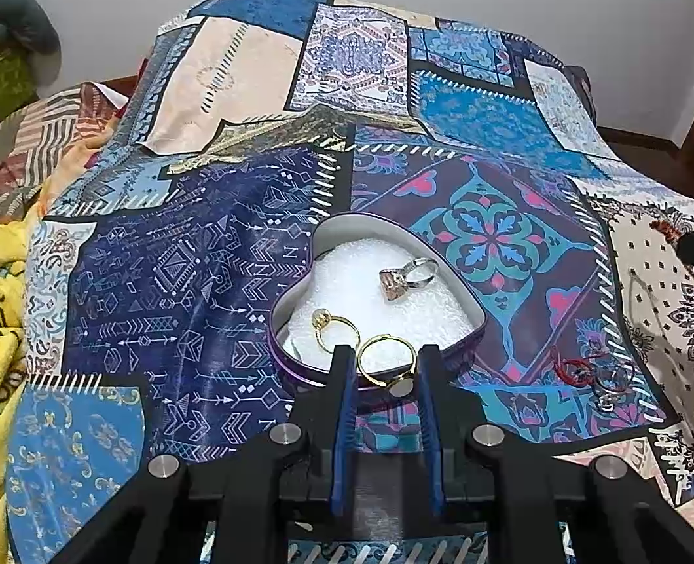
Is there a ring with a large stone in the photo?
Yes, a silver-coloured ring with a large stone is in view.

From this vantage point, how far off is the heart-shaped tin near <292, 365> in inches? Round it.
6 inches

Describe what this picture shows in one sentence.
A black two-fingered gripper is positioned at a heart-shaped container with a white lining and rings, set on a colourful patchwork cover.

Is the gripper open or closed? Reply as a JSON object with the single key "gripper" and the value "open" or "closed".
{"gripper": "open"}

